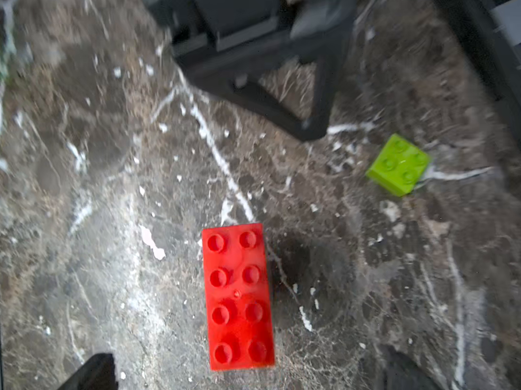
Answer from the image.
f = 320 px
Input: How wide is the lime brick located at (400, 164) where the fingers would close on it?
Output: Looks like 3.1 cm.
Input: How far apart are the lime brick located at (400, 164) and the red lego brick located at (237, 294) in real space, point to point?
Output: Roughly 15.7 cm.
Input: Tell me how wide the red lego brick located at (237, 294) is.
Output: About 3.2 cm across.
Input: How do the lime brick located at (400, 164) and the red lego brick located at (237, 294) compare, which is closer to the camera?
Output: It's the red lego brick.
